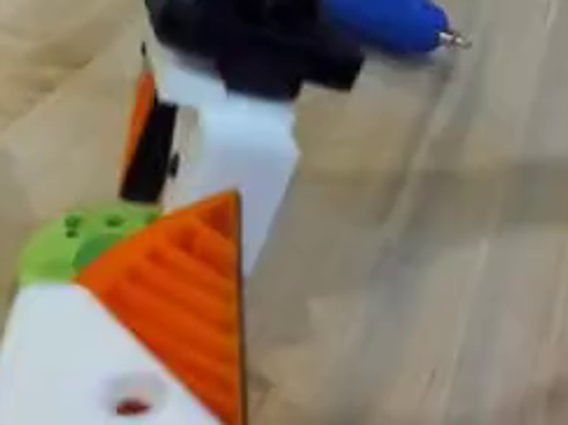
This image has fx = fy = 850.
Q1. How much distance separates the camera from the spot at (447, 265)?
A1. around 444 mm

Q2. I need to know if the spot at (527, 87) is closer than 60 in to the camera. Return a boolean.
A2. true

